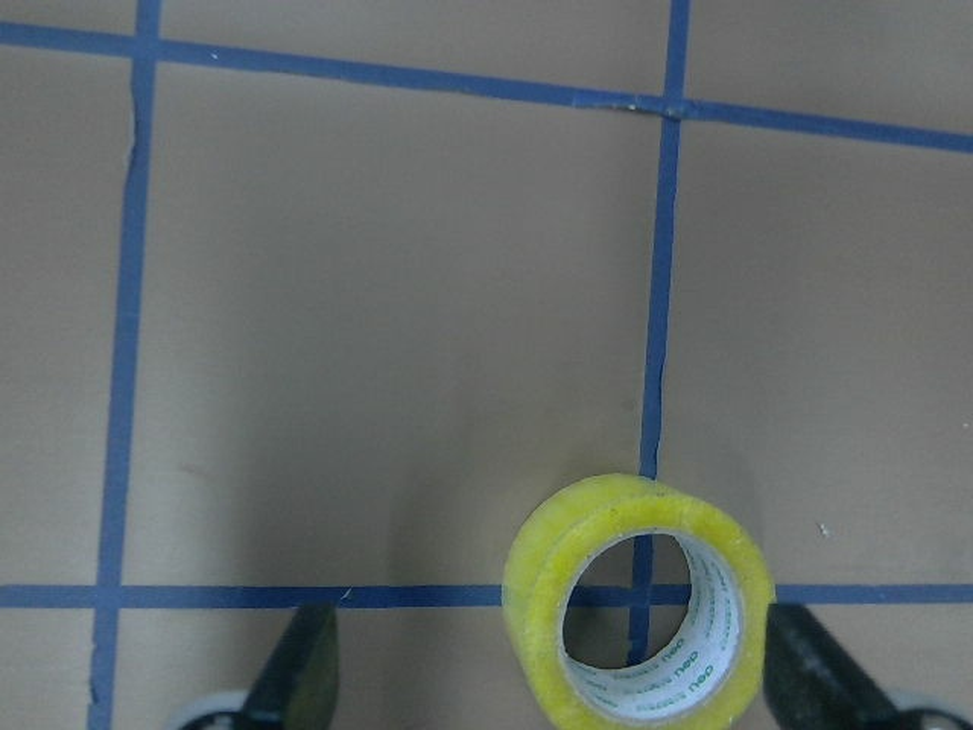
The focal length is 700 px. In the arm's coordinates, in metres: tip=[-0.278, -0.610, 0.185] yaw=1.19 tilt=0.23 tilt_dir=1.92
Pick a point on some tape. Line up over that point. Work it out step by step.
Tape: at (697, 685)
Spot straight below the gripper: (458, 505)
Gap right in the picture ≈ 0.100 m
Gap up in the picture ≈ -0.077 m
Picture right, in the arm's axes = (cos(yaw), sin(yaw)) = (cos(1.19), sin(1.19)) = (0.372, 0.928)
Picture up, in the arm's axes = (-sin(yaw), cos(yaw)) = (-0.928, 0.372)
Move = gap right · picture right + gap up · picture up = 0.100 · (0.372, 0.928) + (-0.077) · (-0.928, 0.372) = (0.109, 0.064) m
New position = tip + move = (-0.278, -0.610) + (0.109, 0.064) = (-0.169, -0.546) m
Length of the move = √(0.109² + 0.064²) = 0.126 m
Lined up before moving (within 0.02 m)? 0.126 ≥ 0.02, so no
